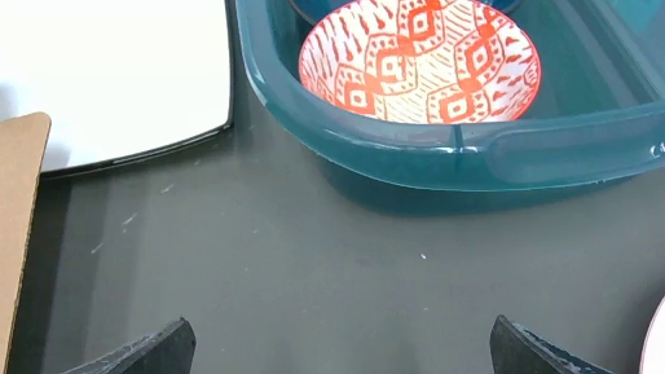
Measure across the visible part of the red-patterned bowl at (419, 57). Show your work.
Physical size ≈ 11.8 cm
Edge pixels: (299, 56), (538, 56)
Size in the image = 538 - 299 = 239 px
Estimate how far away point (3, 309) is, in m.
0.20
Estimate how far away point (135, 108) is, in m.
0.29
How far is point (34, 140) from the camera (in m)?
0.24
